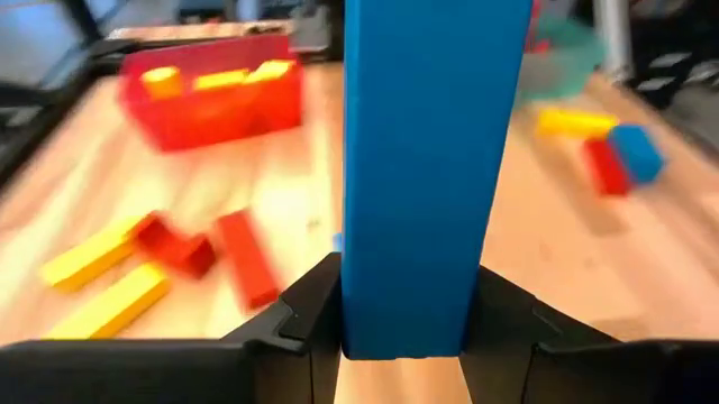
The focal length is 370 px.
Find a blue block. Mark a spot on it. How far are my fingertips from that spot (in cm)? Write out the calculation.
Where the fingertips would meet: pixel (396, 269), depth ≈ 11.0 cm
Blue block: pixel (433, 51), depth ≈ 6.0 cm
Ahead = object depth - fingertip depth = 6.0 - 11.0 = -5.0 cm
Right of the fingertips ≈ 0.2 cm
Down from the fingertips ≈ -4.5 cm
Straight-line distance = sqrt(ahead^2 + right^2 + down^2) = sqrt((-5.0)^2 + 0.2^2 + (-4.5)^2) = 6.7 cm
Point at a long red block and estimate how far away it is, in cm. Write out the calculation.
Position in the image: (255, 284)
Edge pixels: (232, 264), (264, 254)
Apparent span = sqrt((264 - 232)^2 + (264 - 254)^2) = 34 px
Physical span ≈ 2.5 cm
Depth = focal length * physical span / apparent span = 370 * 2.5 / 34 = 27.2 cm
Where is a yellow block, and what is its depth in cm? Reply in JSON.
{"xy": [101, 319], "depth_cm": 24.6}
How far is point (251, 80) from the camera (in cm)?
37.3
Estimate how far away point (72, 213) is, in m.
0.333
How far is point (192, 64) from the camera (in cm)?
45.1
